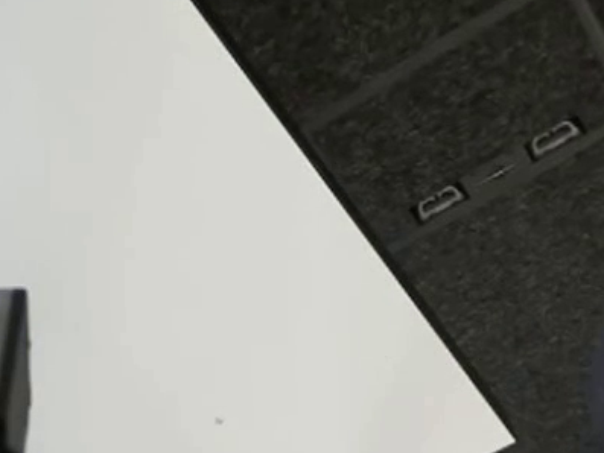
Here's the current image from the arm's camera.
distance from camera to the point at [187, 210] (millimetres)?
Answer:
429
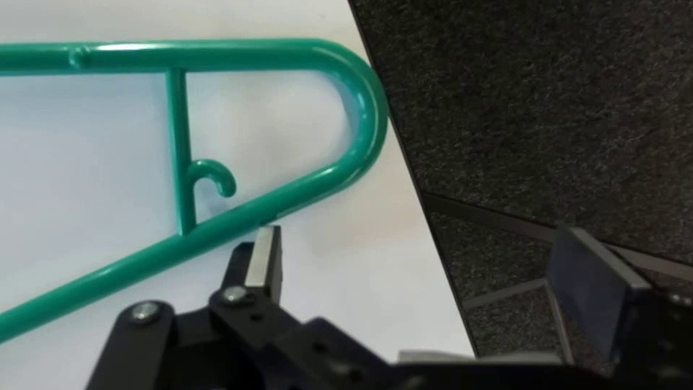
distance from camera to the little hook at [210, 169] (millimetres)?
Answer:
146
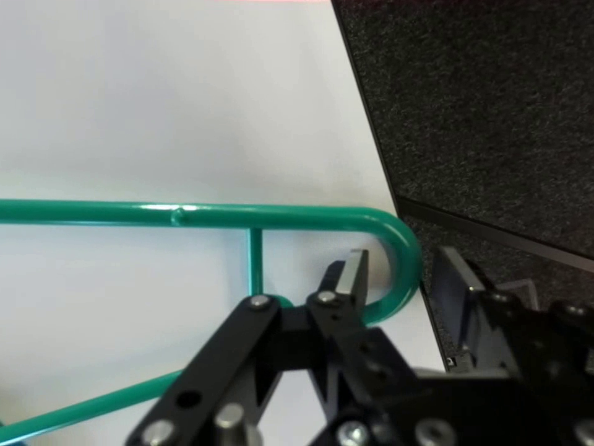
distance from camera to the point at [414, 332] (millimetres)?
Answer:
167
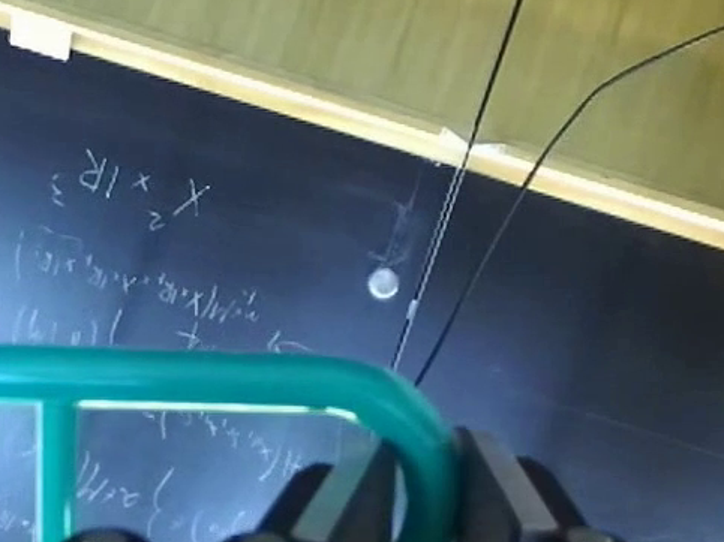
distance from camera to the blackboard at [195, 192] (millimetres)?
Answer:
1915
